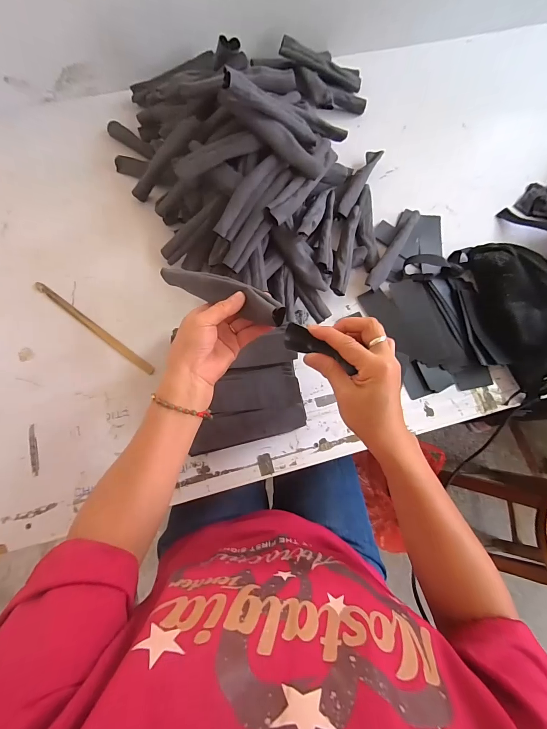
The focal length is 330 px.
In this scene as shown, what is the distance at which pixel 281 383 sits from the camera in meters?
0.488

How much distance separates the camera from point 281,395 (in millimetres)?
487

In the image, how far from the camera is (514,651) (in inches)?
11.36

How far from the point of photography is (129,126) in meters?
0.685

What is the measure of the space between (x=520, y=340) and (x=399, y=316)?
0.202 m

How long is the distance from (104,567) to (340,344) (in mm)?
306

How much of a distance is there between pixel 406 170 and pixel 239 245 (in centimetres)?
44.2

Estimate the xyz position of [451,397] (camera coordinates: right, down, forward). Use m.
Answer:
(0.307, 0.057, 0.574)

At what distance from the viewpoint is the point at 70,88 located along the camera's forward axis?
0.699 m

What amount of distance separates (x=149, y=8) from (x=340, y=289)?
0.678m

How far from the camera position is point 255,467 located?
20.47 inches

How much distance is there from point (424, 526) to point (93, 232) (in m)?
0.720

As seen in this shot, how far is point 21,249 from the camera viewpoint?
0.602m

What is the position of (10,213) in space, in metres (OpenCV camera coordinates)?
(-0.492, -0.281, 0.607)

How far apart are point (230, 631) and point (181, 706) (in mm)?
53

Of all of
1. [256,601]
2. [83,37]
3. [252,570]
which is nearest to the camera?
[256,601]

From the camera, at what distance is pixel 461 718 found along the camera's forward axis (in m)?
0.218

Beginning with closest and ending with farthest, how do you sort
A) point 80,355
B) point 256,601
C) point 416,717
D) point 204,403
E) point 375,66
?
point 416,717, point 256,601, point 204,403, point 80,355, point 375,66

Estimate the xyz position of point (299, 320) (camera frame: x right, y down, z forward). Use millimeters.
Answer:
(47, -79, 604)

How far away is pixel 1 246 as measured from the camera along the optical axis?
59.6 centimetres

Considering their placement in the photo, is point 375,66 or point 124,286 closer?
point 124,286

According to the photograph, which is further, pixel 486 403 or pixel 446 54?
pixel 446 54

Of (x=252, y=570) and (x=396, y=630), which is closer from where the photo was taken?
(x=396, y=630)
